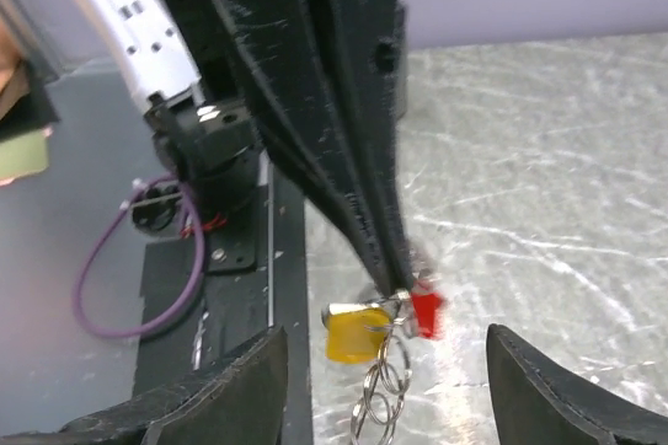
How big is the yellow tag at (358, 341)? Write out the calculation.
True size ≈ 2.0 cm
Edges: (358, 311), (358, 363)
Apparent size = 363 - 311 = 52 px
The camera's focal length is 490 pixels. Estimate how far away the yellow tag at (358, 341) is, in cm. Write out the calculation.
Distance from the camera = focal length * true size / apparent size = 490 * 2.0 / 52 = 18.8 cm
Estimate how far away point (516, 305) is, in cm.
47.7
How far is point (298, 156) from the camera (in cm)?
17.4
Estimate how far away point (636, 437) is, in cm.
6.5
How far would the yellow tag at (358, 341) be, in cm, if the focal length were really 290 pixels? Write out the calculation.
Distance from the camera = focal length * true size / apparent size = 290 * 2.0 / 52 = 11.2 cm
